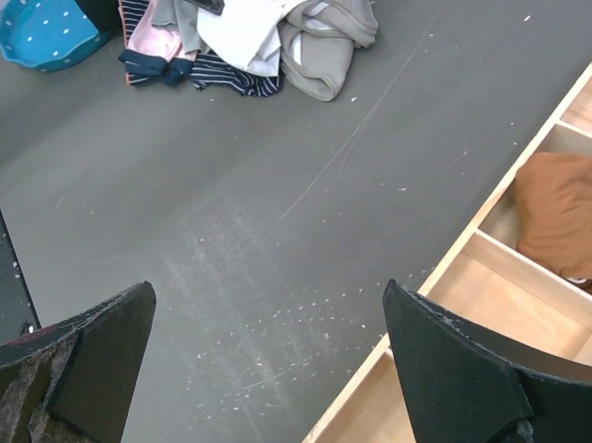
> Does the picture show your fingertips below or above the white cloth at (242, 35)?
The fingertips appear below the white cloth at (242, 35) in the picture.
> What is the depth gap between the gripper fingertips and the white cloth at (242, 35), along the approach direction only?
The white cloth at (242, 35) is 34 cm ahead.
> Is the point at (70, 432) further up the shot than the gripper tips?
No.
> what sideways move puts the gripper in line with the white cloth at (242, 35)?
3 cm left, approximately.
